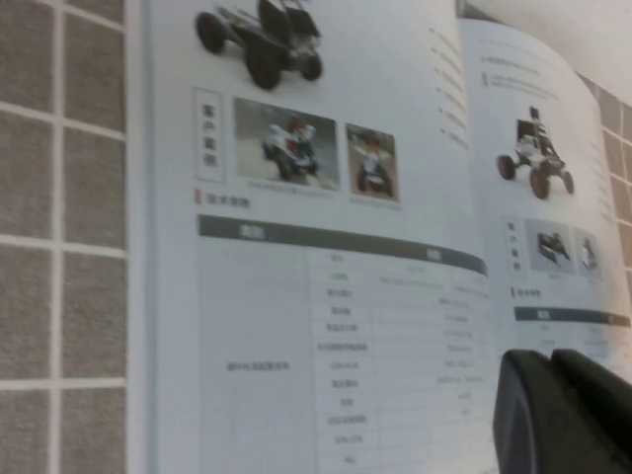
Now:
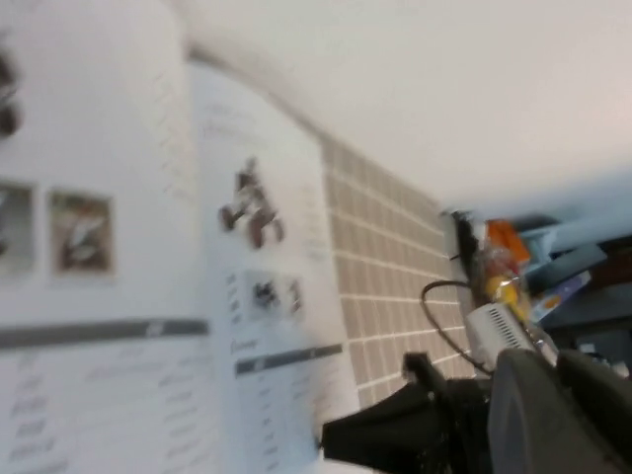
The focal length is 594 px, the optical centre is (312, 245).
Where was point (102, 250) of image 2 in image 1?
[388, 180]
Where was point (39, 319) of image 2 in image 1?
[340, 229]
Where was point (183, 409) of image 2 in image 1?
[460, 331]
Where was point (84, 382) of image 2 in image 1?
[374, 287]
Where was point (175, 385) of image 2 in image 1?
[452, 308]
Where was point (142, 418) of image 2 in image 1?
[423, 329]
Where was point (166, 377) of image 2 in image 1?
[444, 299]
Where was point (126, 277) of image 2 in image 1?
[410, 205]
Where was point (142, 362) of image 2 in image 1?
[423, 281]
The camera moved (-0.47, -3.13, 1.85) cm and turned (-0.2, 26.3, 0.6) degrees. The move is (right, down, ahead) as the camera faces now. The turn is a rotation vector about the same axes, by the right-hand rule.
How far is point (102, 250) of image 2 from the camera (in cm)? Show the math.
Match in image 1: (388, 180)
Lens distortion: small
Corrected for the turn = (388, 180) rotated by (0.2, -26.3, -0.6) degrees = (107, 175)
Disparity in y = 175 - 250 = -75 px
Pixels from centre = 175 - 245 = -70 px
Depth = (focal length × move down - pixels from centre × move ahead) / disparity = (594 × (-3.13) - (-70) × 1.85) / (-75) = (-1859.22 - (-129.5)) / (-75) = -1729.72 / (-75) = 23.1 cm
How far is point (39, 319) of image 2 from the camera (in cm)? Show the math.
Match in image 1: (340, 229)
Lens distortion: small
Corrected for the turn = (340, 229) rotated by (0.2, -26.3, -0.6) degrees = (52, 227)
Disparity in y = 227 - 319 = -92 px
Pixels from centre = 227 - 245 = -18 px
Depth = (focal length × move down - pixels from centre × move ahead) / disparity = (594 × (-3.13) - (-18) × 1.85) / (-92) = (-1859.22 - (-33.3)) / (-92) = -1825.92 / (-92) = 19.8 cm
